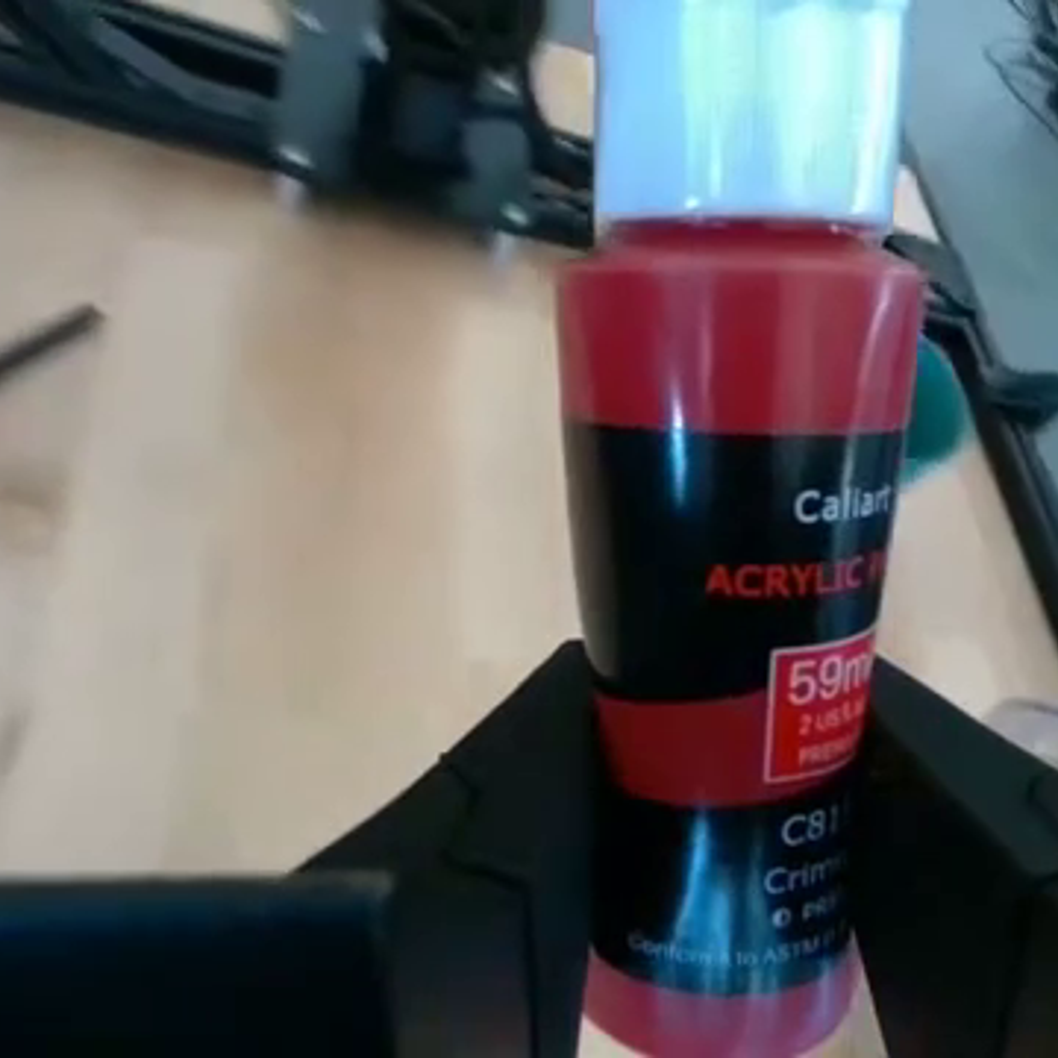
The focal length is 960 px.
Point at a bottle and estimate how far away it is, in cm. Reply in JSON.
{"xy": [736, 304], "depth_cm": 7.2}
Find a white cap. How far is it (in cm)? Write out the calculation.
Pixel: (747, 86)
Edges: (599, 108), (899, 113)
Size in the image = sqrt((899 - 599)^2 + (113 - 108)^2) = 300 px
Actual size ≈ 2.4 cm
Depth = focal length * actual size / size in the image = 960 * 2.4 / 300 = 7.7 cm
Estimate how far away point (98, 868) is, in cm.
28.3
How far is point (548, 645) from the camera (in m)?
0.388
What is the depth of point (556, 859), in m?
0.069
